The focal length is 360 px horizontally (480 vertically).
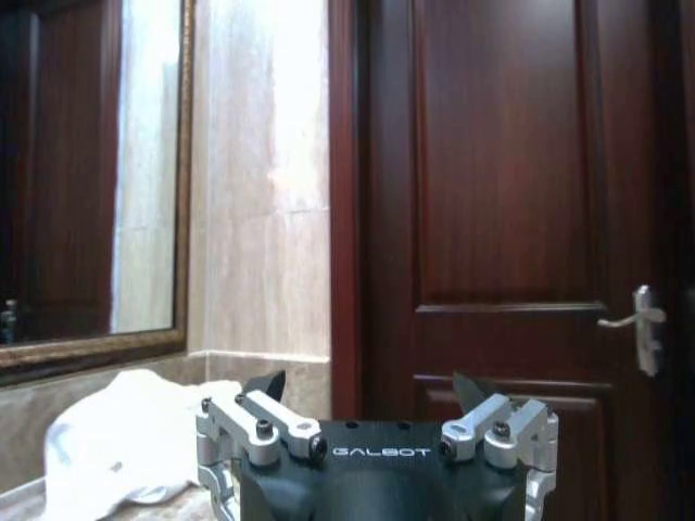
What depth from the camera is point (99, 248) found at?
46.66 inches

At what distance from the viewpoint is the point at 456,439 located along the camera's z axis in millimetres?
121

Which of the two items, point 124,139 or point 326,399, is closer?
point 326,399

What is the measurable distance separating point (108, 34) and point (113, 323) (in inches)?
30.49

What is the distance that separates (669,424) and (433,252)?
1.865 ft

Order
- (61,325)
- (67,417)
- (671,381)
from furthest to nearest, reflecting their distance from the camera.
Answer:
(61,325), (671,381), (67,417)

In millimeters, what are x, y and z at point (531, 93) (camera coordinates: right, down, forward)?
(451, -317, 876)

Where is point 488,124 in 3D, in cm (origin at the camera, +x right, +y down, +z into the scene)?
(35.4, -26.8, 90.6)

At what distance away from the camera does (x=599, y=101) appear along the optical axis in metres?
0.824

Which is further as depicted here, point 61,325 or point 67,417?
point 61,325

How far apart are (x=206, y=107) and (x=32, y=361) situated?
69.8 cm

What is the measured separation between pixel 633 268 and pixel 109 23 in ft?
5.525

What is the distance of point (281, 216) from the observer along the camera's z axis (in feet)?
3.208

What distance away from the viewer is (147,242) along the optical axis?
1.129m

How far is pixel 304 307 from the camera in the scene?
3.062ft

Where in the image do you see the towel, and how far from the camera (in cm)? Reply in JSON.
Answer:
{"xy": [119, 445], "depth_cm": 56.9}

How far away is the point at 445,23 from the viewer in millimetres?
956

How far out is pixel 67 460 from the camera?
55.1 cm
